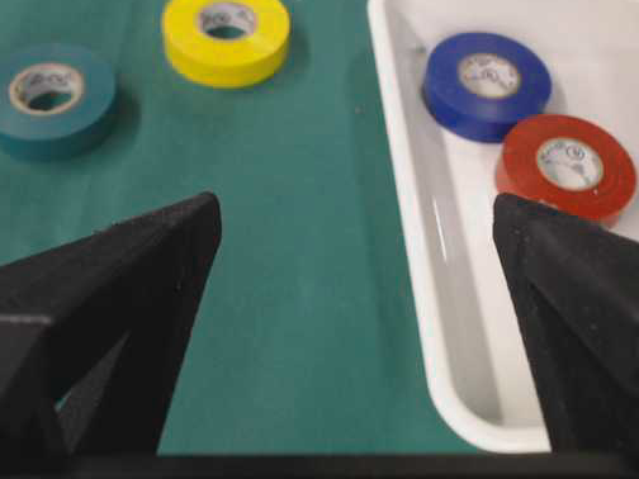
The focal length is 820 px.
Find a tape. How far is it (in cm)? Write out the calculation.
Pixel: (225, 28)
Edges: (162, 33), (288, 33)
Apparent size = 288 - 162 = 126 px
Actual size: about 7.0 cm
Distance from the camera = focal length * actual size / apparent size = 820 * 7.0 / 126 = 45.6 cm
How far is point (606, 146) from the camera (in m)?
0.446
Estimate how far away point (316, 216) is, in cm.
42.1
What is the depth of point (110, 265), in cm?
10.9
